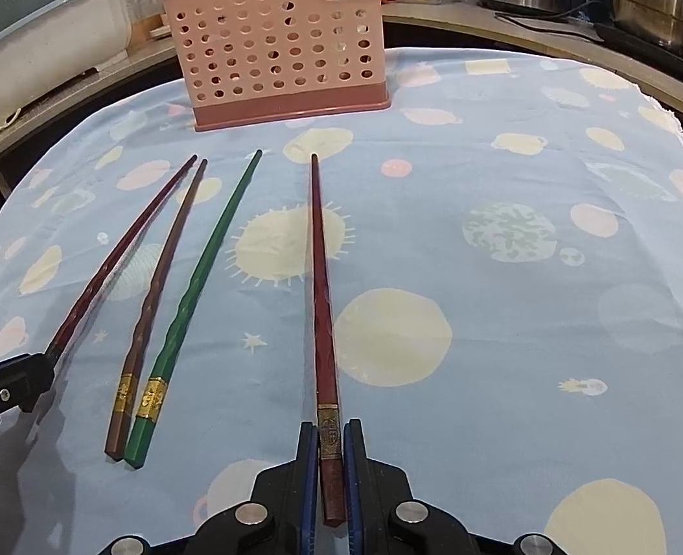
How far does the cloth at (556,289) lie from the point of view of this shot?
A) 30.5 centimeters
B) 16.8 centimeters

B)

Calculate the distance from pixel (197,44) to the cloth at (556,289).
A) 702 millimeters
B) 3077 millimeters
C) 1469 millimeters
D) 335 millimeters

D)

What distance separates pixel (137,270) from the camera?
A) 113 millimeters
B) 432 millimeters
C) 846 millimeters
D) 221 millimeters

D)

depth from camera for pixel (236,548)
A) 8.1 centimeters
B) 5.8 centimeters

B)

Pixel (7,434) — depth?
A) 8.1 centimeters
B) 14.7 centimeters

B)

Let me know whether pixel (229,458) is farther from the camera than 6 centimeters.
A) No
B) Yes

B)

